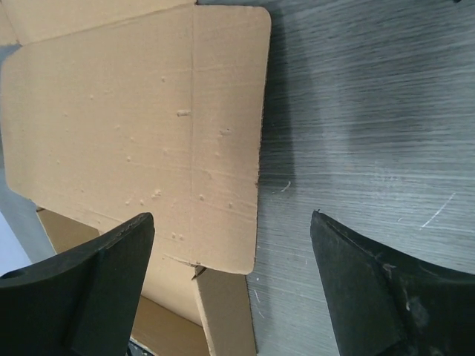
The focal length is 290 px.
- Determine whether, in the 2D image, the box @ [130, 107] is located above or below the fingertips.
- Above.
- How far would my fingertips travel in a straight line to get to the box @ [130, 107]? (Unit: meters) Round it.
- 0.13 meters.
